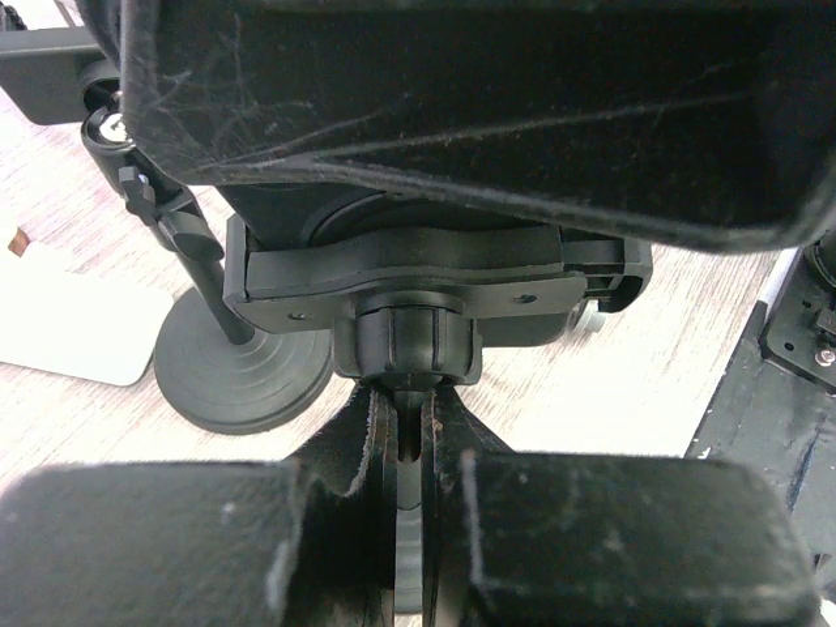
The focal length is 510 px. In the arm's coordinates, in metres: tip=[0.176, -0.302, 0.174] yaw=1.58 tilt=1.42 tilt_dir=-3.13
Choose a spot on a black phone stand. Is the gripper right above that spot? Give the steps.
Black phone stand: at (404, 281)
Going straight down, the gripper lands at: (407, 379)
Gap right in the image ≈ -0.001 m
Gap up in the image ≈ -0.002 m
Image right, in the arm's axes = (cos(yaw), sin(yaw)) = (cos(1.58), sin(1.58)) = (-0.009, 1.000)
Image up, in the arm's axes = (-sin(yaw), cos(yaw)) = (-1.000, -0.009)
Move = gap right × image right + gap up × image up = -0.001 × (-0.009, 1.000) + (-0.002) × (-1.000, -0.009) = (0.002, -0.001) m
New position = tip + move = (0.176, -0.302) + (0.002, -0.001) = (0.178, -0.303) m
Length of the move = √(0.002² + (-0.001)²) = 0.002 m
Lined up (within 0.02 m)? 0.002 < 0.02, so yes
